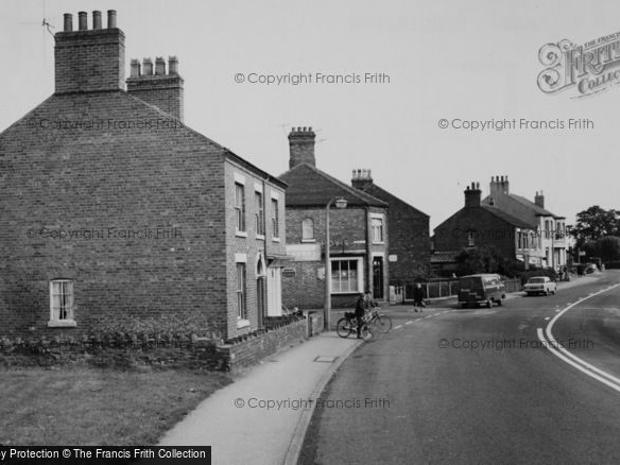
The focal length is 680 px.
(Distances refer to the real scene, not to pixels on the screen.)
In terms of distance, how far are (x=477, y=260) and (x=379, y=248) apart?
16.0 metres

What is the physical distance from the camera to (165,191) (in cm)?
1915

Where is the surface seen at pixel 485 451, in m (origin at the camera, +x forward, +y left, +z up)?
(8.64, -2.24, -2.80)

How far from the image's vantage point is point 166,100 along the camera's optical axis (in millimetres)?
21633

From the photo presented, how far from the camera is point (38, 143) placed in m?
19.7

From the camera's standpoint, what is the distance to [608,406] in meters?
11.2

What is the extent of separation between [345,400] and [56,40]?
45.6 feet

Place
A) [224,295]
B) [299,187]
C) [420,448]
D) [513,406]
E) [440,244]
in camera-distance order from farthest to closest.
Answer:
1. [440,244]
2. [299,187]
3. [224,295]
4. [513,406]
5. [420,448]

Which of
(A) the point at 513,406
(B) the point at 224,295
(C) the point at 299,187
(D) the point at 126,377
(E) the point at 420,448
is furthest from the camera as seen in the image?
(C) the point at 299,187

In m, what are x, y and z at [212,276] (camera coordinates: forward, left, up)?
(18.82, 2.70, -1.22)

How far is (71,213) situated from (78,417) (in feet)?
34.5

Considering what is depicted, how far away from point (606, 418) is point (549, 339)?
12.7m

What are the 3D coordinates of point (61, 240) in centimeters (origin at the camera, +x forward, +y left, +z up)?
(1946, 715, -23)

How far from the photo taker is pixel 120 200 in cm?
1932

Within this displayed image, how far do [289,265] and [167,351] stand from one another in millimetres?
25071

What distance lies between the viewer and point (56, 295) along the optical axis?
1948cm

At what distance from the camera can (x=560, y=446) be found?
880 centimetres

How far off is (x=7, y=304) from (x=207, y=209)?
21.2 ft

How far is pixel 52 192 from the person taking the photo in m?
19.6

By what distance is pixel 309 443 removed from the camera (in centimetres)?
945

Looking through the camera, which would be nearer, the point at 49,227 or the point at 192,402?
the point at 192,402

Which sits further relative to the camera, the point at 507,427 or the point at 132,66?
the point at 132,66

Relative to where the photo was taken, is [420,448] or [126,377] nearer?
[420,448]
